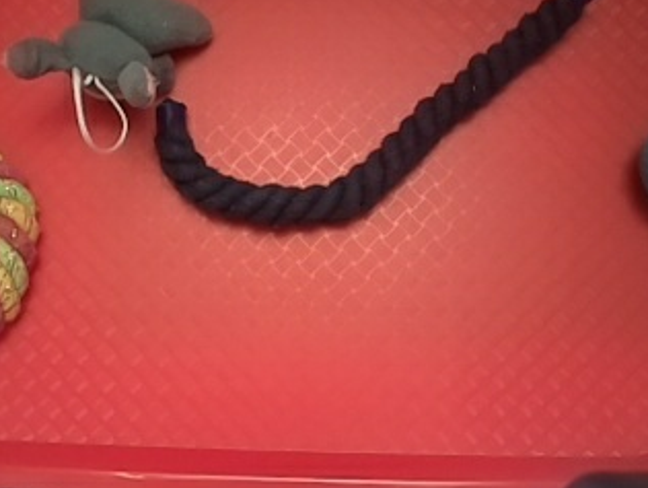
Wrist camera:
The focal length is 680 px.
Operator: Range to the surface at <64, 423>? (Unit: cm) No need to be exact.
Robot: Approximately 27 centimeters.
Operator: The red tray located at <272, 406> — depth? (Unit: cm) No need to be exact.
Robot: Approximately 28 centimeters.
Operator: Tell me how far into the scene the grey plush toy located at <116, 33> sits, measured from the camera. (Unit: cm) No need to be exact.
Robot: Approximately 26 centimeters.
